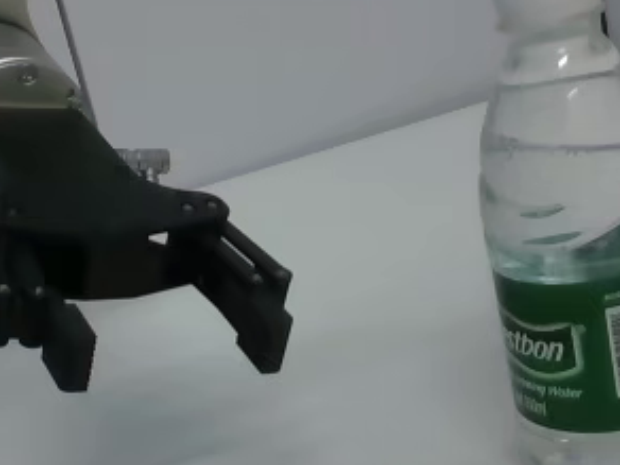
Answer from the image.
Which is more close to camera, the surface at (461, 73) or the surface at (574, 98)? surface at (574, 98)
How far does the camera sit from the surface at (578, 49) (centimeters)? 39.5
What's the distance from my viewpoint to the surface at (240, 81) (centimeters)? 91.6
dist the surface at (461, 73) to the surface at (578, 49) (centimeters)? 59.2
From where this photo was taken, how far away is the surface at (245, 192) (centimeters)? 88.4
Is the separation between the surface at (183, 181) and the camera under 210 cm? yes
